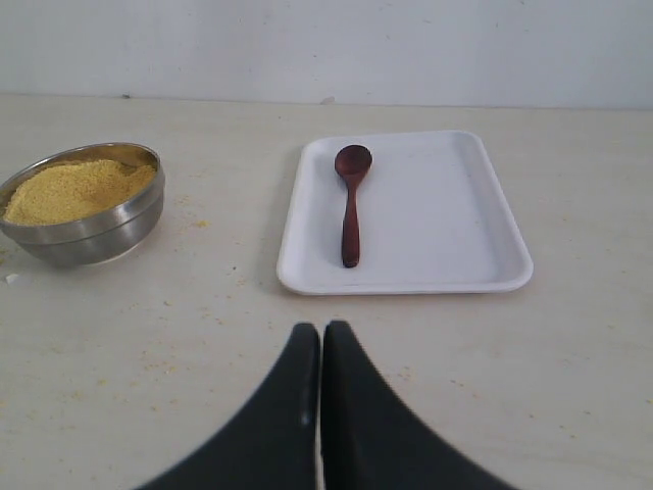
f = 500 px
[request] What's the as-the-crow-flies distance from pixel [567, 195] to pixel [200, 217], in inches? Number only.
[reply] 13.7
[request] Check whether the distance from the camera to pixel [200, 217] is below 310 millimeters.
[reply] No
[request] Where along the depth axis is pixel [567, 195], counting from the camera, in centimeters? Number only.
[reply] 46.8
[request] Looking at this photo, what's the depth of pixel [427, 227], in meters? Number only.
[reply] 0.447
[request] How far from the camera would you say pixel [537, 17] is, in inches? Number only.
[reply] 22.2
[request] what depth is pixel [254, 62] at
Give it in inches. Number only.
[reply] 26.8
